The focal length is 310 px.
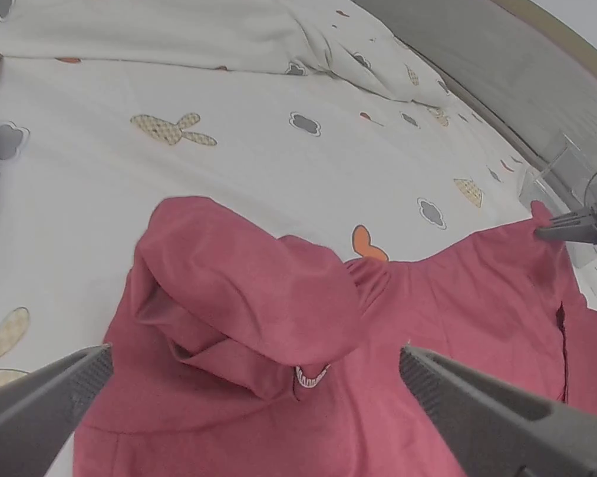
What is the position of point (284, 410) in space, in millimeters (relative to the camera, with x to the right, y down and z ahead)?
(-6, 97, 162)

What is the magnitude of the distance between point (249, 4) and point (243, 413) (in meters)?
0.493

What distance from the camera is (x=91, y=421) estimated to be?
11.3 centimetres

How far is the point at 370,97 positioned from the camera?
0.532 metres

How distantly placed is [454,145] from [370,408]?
55.0 cm

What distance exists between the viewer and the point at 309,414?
16.8 centimetres

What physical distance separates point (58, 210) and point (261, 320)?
0.160 meters

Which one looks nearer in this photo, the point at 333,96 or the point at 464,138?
the point at 333,96

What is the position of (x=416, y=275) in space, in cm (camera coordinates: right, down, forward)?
(10.5, 3.4, 26.9)

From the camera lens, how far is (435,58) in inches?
37.97

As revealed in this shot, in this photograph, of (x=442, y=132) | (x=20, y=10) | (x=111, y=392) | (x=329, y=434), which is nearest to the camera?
(x=111, y=392)

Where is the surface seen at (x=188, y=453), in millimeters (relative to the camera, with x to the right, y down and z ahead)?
(-49, 107, 128)

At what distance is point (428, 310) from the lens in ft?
0.822

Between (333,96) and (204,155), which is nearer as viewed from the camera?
(204,155)

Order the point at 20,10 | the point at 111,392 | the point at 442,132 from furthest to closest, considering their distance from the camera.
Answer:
the point at 442,132 > the point at 20,10 > the point at 111,392

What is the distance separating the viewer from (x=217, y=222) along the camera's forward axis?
141mm

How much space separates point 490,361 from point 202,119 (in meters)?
0.371

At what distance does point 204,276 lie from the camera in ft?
0.417

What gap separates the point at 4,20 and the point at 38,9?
52 millimetres

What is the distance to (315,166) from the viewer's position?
12.84 inches

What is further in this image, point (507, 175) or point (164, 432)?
point (507, 175)

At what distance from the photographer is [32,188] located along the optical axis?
0.545ft

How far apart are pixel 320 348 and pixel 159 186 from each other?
16.8 centimetres
